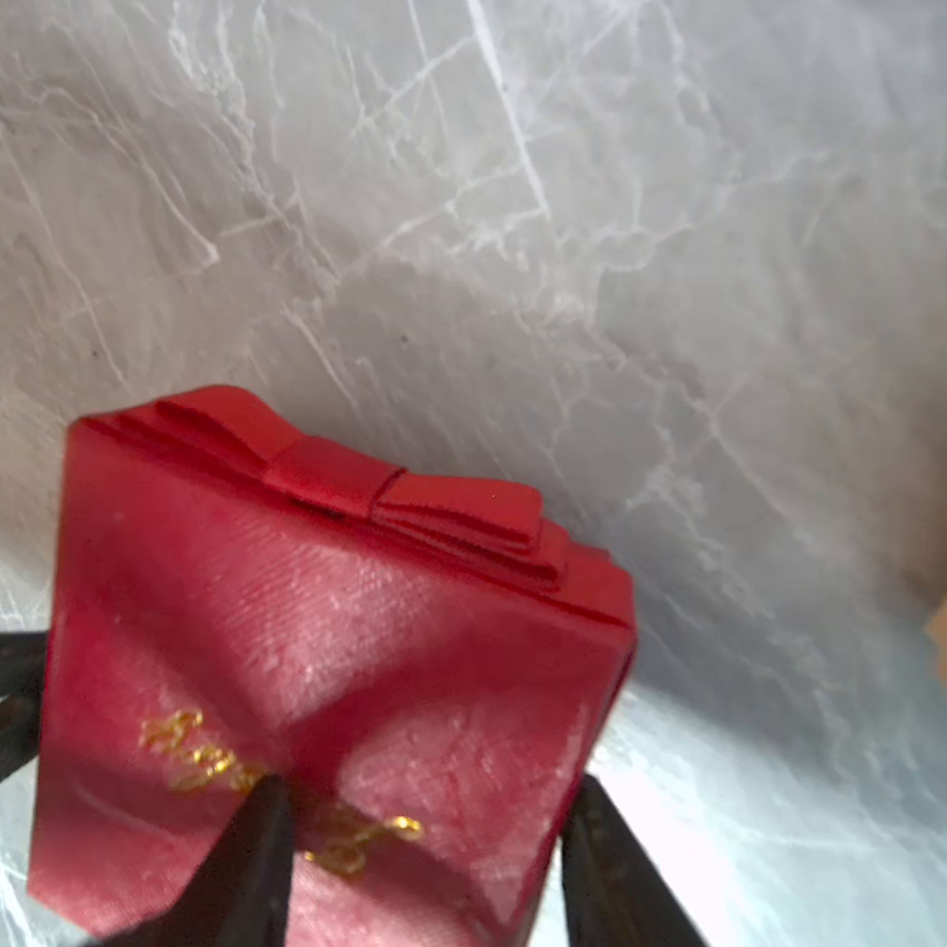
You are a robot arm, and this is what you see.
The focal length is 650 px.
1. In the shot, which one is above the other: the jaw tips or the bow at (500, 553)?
the bow at (500, 553)
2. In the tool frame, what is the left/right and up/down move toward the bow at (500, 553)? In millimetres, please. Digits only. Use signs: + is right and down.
[9, -39]
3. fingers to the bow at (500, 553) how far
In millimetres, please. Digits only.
40
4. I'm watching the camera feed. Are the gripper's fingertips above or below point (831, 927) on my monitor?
above
